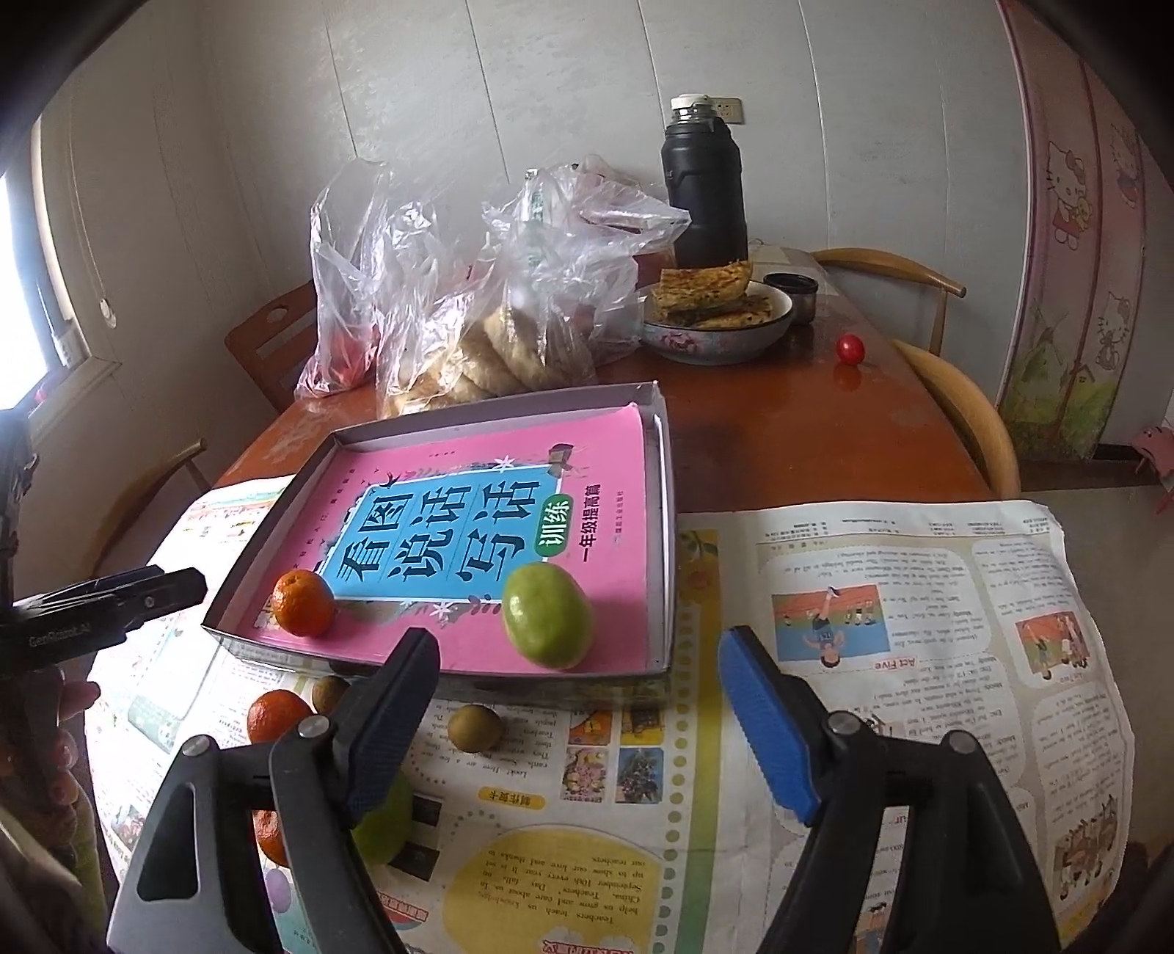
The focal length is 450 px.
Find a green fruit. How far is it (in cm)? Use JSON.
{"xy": [547, 615], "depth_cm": 18.3}
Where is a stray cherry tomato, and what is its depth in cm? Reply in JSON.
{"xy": [852, 348], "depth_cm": 36.7}
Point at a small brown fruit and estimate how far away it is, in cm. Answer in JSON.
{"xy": [475, 727], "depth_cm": 17.6}
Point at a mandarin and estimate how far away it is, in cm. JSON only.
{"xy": [303, 602], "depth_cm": 22.4}
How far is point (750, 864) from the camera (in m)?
0.128
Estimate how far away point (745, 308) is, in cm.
40.5
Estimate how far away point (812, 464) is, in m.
0.290
